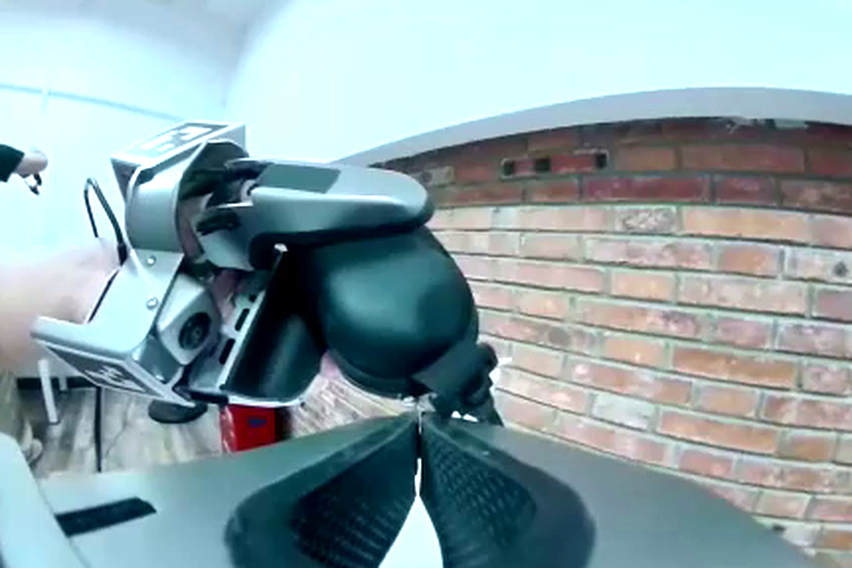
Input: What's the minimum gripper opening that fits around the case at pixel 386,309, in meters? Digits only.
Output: 0.064
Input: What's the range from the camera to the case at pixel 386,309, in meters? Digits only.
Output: 0.112
